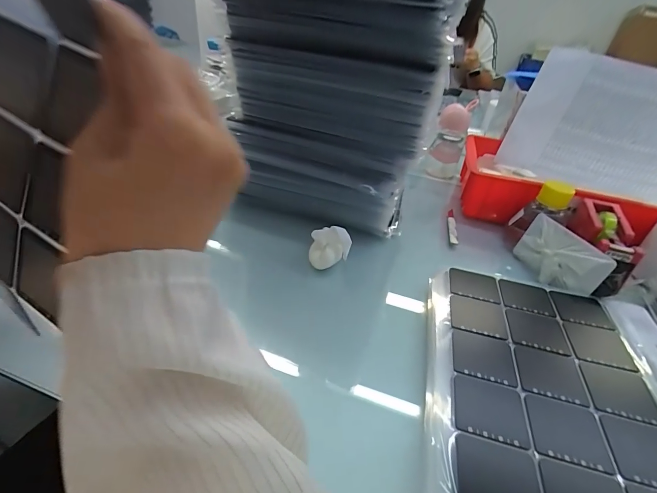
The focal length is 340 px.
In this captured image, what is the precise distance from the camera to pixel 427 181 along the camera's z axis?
2.310 ft

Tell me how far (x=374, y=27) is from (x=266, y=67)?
14.7cm

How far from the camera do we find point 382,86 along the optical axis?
40.5cm

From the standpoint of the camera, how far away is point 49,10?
167 millimetres

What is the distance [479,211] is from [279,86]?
0.375 m

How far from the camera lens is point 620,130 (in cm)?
57.0

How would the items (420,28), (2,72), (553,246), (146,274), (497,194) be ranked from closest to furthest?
(146,274)
(2,72)
(420,28)
(553,246)
(497,194)

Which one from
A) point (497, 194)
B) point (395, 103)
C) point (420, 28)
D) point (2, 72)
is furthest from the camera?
point (497, 194)

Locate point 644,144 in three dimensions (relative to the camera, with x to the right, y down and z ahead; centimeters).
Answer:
(51.1, -16.5, 55.4)

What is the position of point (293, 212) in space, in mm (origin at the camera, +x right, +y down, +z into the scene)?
(-54, -53, 530)

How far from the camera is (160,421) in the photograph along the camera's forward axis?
5.33 inches

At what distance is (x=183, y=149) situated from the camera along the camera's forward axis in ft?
0.464

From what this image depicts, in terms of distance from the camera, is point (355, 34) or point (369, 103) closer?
point (355, 34)

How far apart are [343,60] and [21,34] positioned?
0.289m

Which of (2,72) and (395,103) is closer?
(2,72)

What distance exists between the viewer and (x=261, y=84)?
447mm

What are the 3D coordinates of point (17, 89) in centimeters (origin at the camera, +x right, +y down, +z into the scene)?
(-18.5, -9.3, 20.4)

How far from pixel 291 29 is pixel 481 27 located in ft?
4.274

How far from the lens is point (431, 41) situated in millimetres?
351

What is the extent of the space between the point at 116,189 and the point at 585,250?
0.494 m

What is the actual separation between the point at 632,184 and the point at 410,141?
0.412 metres

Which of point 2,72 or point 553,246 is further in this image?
point 553,246

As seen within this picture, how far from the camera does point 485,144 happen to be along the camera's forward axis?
66.5 centimetres
